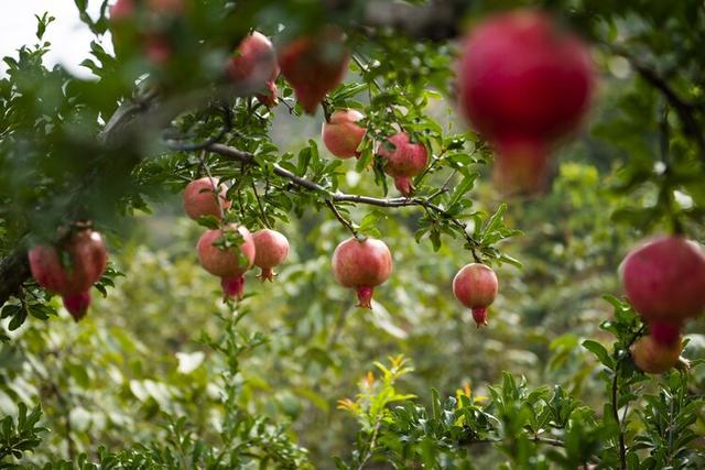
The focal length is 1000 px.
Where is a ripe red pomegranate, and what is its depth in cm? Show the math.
Position in the image: (524, 91)
Opposite edges: (524, 10), (524, 190)
Apparent size = 190 - 10 = 180 px
Actual size: about 12.3 cm
Distance from the camera = focal length * actual size / apparent size = 1000 * 12.3 / 180 = 68.3 cm
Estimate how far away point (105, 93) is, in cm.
72.2
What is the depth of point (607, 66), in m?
0.799
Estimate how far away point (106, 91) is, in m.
0.722
